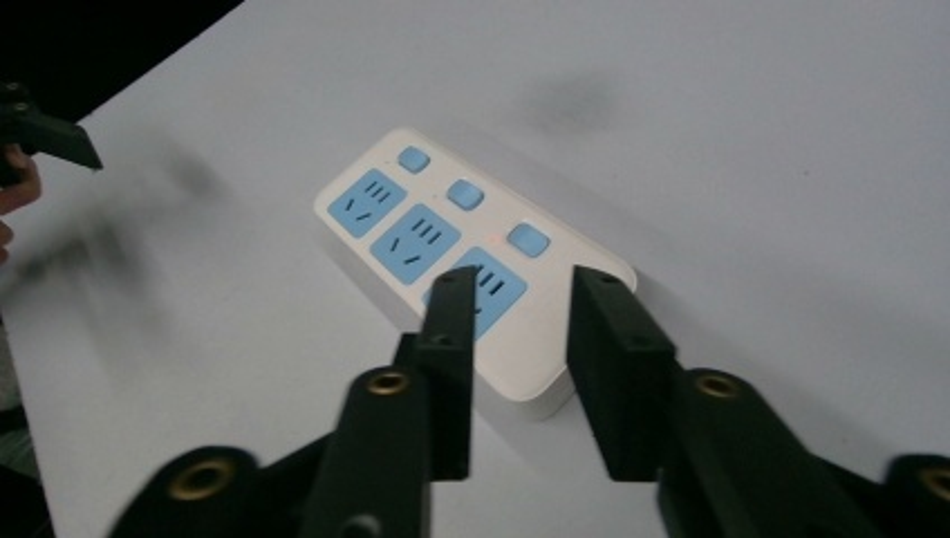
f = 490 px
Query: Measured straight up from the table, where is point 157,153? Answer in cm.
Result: It's 0.0 cm up.
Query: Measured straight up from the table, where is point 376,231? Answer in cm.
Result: Its height is 2.9 cm.
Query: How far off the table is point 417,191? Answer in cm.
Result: Its height is 2.9 cm.
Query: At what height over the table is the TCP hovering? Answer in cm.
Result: The drop is 10.0 cm.
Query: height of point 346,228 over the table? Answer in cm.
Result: Its height is 3.0 cm.
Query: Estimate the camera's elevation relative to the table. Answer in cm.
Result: The camera is at 19.8 cm.
